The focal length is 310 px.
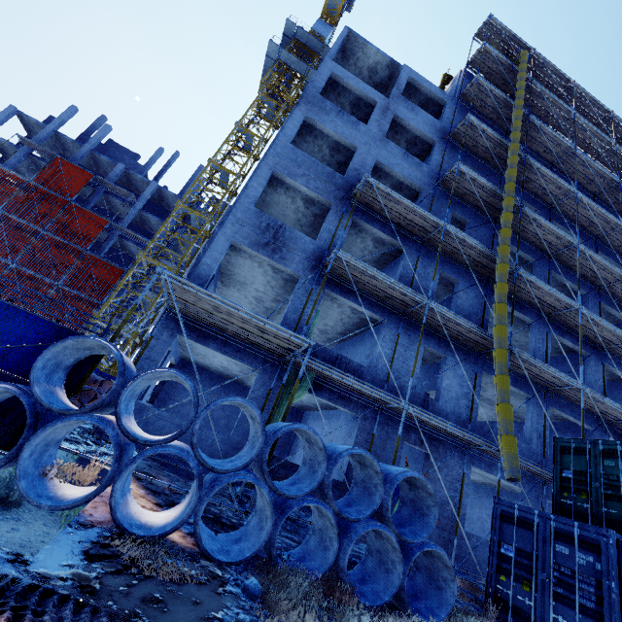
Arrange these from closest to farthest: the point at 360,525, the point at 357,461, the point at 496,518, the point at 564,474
the point at 360,525 → the point at 357,461 → the point at 496,518 → the point at 564,474

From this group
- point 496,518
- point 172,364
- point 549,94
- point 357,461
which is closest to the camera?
point 357,461

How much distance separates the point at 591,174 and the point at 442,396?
20087mm

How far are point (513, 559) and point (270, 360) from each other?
8.10 metres

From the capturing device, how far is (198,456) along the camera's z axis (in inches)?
195

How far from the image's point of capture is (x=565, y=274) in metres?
18.2

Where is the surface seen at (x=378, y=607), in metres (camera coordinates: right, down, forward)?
(1.09, 4.80, 5.03)

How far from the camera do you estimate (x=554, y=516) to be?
7.22m

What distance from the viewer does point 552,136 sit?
64.5 feet

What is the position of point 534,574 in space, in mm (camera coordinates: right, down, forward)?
(5006, 5922, 6980)

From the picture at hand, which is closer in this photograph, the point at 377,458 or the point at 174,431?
the point at 174,431

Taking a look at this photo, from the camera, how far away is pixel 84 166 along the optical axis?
3875cm

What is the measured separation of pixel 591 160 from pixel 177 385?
1133 inches

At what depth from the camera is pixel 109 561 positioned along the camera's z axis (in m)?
3.65

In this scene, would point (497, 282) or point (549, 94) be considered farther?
point (549, 94)

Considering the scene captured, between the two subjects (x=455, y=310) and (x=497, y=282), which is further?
(x=455, y=310)

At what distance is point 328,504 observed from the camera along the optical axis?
5.54 metres

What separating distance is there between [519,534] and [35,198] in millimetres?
42195

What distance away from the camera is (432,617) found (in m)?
5.51

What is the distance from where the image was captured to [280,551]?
5.96 meters

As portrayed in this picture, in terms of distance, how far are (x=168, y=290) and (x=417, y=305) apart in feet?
29.1

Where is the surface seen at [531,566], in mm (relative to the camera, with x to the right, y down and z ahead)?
(5051, 5854, 7137)

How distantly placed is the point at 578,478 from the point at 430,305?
675cm
